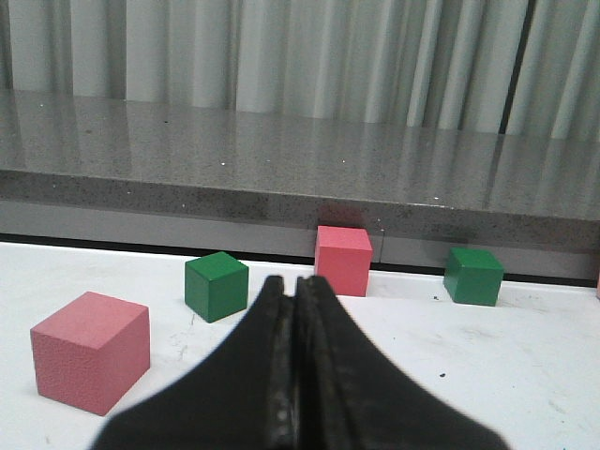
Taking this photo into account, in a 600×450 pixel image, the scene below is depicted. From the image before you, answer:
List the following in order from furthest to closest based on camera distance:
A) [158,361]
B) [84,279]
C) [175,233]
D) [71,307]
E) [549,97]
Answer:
[549,97]
[175,233]
[84,279]
[158,361]
[71,307]

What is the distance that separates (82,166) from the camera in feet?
1.967

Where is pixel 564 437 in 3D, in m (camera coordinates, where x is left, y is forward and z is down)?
(-0.205, 0.359, 0.181)

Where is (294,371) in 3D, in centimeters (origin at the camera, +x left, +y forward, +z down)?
(0.1, 9.8, 3.5)

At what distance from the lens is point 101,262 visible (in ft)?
1.825

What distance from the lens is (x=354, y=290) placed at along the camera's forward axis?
0.528 m

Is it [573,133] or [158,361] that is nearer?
[158,361]

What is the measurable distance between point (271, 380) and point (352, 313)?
0.443 m

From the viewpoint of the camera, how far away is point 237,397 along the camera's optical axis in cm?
6.3

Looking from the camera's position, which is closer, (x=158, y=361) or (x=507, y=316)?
(x=158, y=361)

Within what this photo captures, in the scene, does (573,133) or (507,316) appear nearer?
(507,316)

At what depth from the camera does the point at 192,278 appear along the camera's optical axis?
1.528ft

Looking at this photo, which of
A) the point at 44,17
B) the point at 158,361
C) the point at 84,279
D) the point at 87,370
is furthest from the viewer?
the point at 44,17

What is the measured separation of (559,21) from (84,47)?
1.119 meters

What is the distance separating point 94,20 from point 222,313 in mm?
897

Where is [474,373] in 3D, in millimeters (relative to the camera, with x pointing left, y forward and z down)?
(-159, 422, 155)

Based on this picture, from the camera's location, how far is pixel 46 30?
3.553ft

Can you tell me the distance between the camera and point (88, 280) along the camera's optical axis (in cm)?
51.7

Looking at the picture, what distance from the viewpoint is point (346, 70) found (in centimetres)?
115.6

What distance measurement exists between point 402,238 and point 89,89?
88.9cm

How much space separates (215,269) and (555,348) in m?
0.354

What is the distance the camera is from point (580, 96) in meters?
1.156

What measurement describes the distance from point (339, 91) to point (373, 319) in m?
0.791
